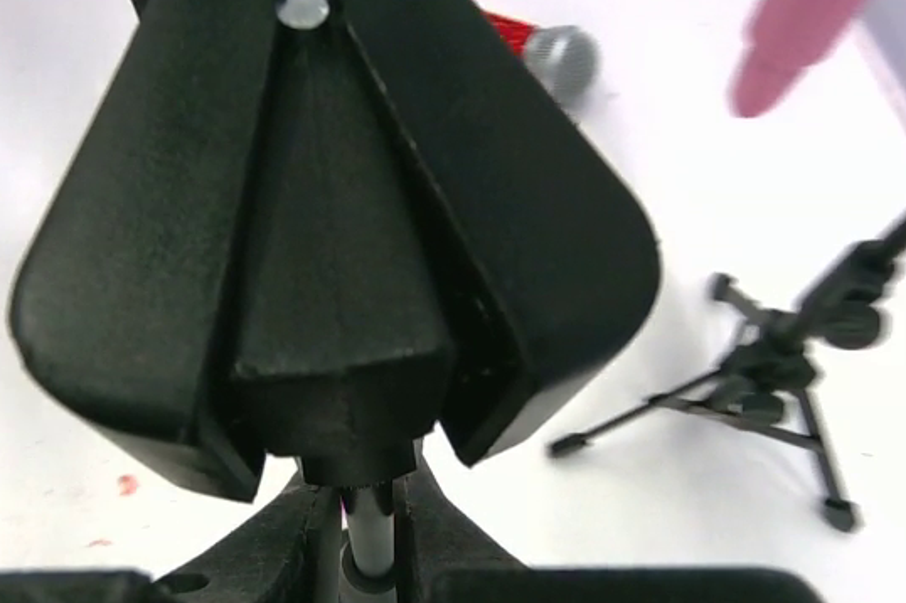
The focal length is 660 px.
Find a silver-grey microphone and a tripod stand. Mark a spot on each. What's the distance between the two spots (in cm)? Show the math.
Silver-grey microphone: pixel (558, 54), depth ≈ 44.6 cm
Tripod stand: pixel (768, 369), depth ≈ 30.1 cm
Offset in the image plane ≈ 22.2 cm
Depth offset = 44.6 - 30.1 = 14.5 cm
Distance = sqrt(offset in the image plane^2 + depth offset^2) = sqrt(22.2^2 + 14.5^2) = 26.5 cm
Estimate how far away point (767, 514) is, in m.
0.364
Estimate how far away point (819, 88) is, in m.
0.488
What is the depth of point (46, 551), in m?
0.367
